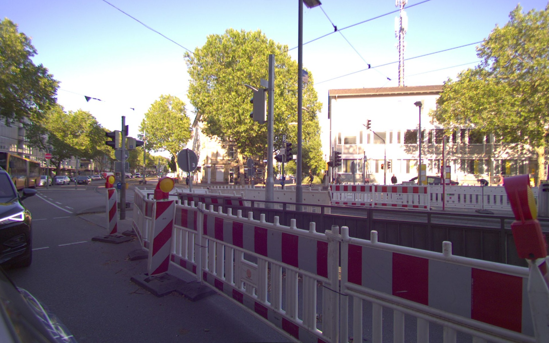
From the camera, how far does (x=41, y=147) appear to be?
202 feet

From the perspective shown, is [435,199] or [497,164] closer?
[435,199]

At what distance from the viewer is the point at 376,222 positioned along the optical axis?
9.35m

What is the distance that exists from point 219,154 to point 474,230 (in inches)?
1918

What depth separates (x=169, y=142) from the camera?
2481 inches

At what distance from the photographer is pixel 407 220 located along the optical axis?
10.9 metres

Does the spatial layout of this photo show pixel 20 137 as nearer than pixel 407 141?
No

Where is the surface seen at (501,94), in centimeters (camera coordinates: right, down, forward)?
(2008, -643, 2471)

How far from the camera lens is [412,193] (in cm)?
1118

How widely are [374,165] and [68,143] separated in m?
62.1

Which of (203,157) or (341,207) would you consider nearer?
(341,207)

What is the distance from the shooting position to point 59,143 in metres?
61.0

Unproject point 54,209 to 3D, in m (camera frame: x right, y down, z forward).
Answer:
(-9.35, 1.66, 12.36)

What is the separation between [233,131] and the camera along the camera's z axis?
3507 cm

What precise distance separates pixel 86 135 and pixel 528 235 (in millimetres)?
81442

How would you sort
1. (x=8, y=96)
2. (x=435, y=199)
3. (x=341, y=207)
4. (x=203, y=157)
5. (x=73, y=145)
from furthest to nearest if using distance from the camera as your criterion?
(x=73, y=145)
(x=203, y=157)
(x=8, y=96)
(x=435, y=199)
(x=341, y=207)

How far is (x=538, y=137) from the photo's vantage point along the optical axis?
26.5 metres

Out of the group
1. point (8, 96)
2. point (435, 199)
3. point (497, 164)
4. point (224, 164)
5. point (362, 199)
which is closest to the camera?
point (435, 199)

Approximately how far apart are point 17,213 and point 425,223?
10.3 meters

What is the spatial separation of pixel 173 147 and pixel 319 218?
5385cm

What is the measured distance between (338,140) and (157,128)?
3551cm

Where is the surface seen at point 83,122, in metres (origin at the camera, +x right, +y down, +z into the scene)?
(-43.16, -10.74, 65.76)

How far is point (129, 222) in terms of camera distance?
8.95m
